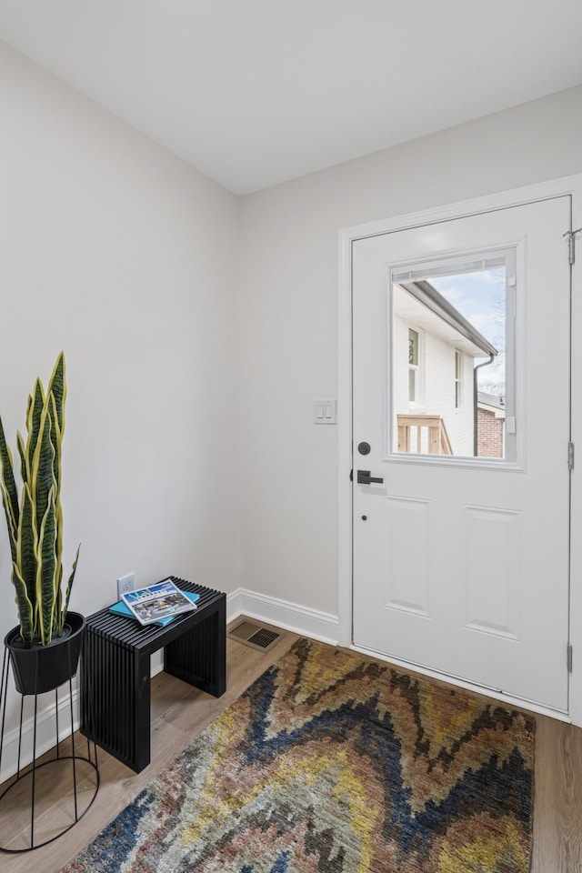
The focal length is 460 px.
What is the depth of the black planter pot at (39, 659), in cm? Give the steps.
Edges: (81, 615), (19, 693)
Actual span ≈ 30.1 cm
Apparent span = sqrt((81 - 19)^2 + (693 - 615)^2) = 100 px
Distance from the camera = focal length * actual span / apparent span = 460 * 30.1 / 100 = 138.5 cm
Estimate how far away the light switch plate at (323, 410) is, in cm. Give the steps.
Edges: (325, 400), (325, 424)
Actual span ≈ 12.7 cm
Apparent span = 424 - 400 = 24 px
Distance from the camera = focal length * actual span / apparent span = 460 * 12.7 / 24 = 243.4 cm
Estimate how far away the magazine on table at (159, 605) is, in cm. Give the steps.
Edges: (122, 597), (197, 608)
Actual span ≈ 30.8 cm
Apparent span = sqrt((197 - 122)^2 + (608 - 597)^2) = 76 px
Distance from the camera = focal length * actual span / apparent span = 460 * 30.8 / 76 = 186.4 cm
